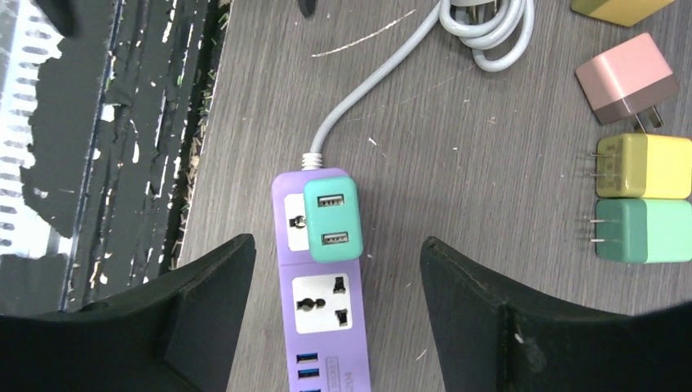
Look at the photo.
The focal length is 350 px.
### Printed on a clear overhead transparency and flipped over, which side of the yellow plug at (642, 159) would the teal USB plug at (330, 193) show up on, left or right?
right

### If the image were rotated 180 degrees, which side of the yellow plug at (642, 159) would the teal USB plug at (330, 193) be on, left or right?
right

